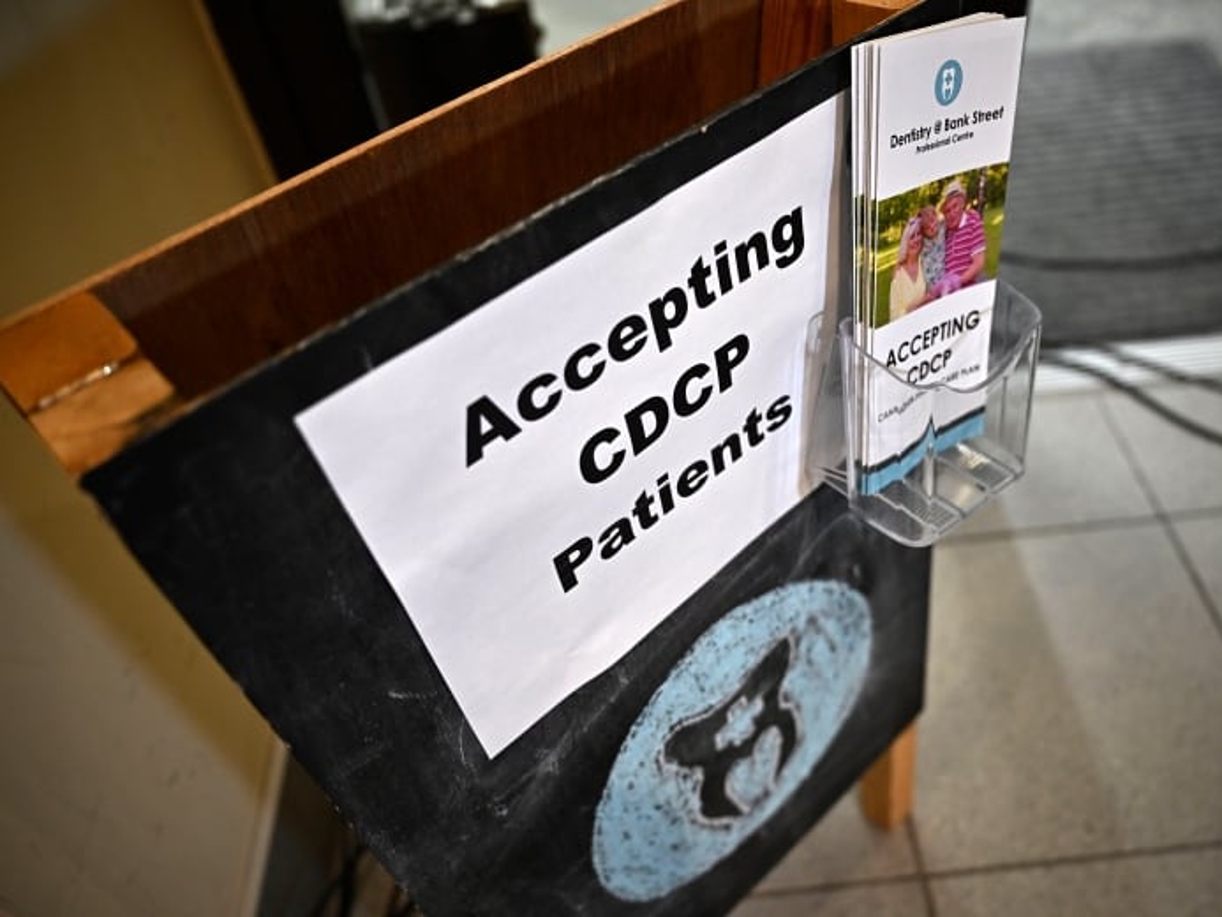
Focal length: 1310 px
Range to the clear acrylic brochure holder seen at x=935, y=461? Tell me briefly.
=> Roughly 64.9 cm.
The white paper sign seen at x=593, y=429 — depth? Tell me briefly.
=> Roughly 50.8 cm.
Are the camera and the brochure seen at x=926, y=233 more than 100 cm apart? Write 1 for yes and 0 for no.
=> 0
